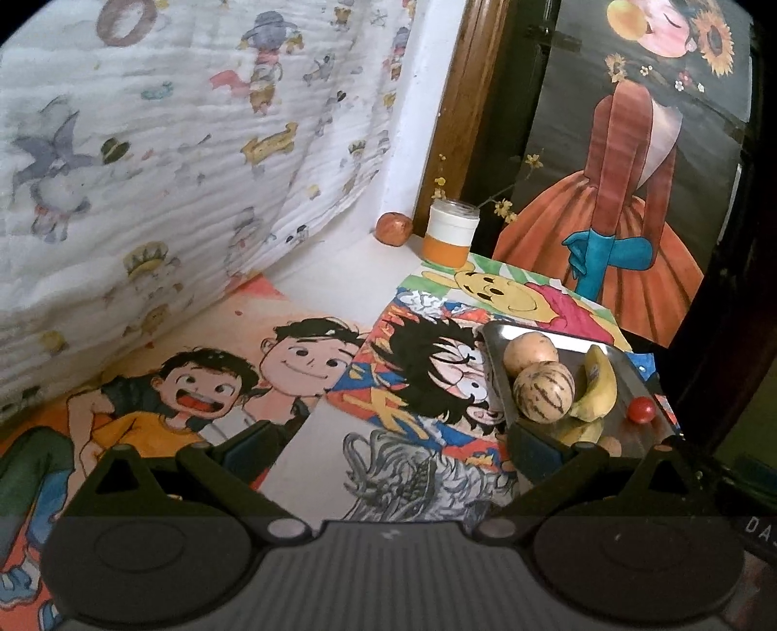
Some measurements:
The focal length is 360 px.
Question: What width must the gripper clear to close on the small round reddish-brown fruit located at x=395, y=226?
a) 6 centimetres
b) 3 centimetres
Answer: a) 6 centimetres

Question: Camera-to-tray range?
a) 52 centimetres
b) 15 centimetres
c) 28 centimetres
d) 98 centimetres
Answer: c) 28 centimetres

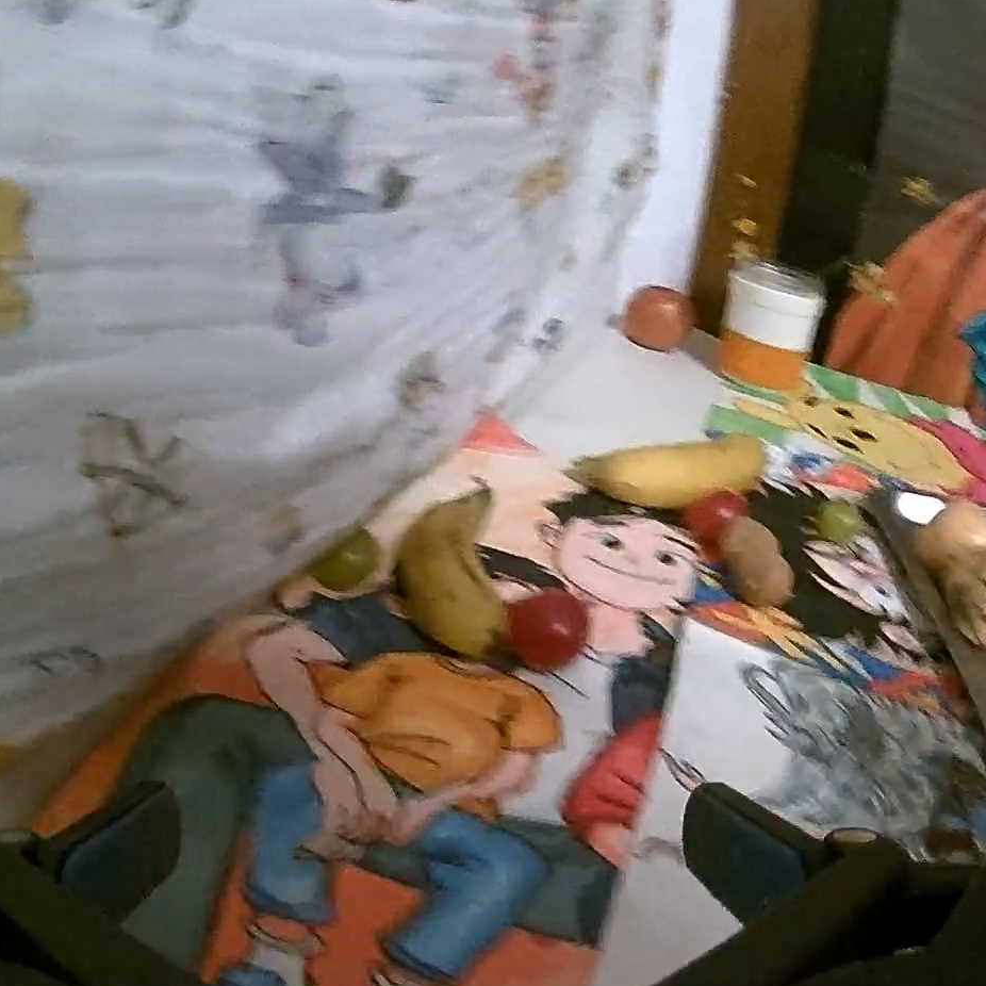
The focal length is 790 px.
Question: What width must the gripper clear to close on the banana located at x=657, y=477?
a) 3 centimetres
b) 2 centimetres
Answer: a) 3 centimetres

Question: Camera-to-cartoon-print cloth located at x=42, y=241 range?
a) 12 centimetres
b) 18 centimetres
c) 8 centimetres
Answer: a) 12 centimetres

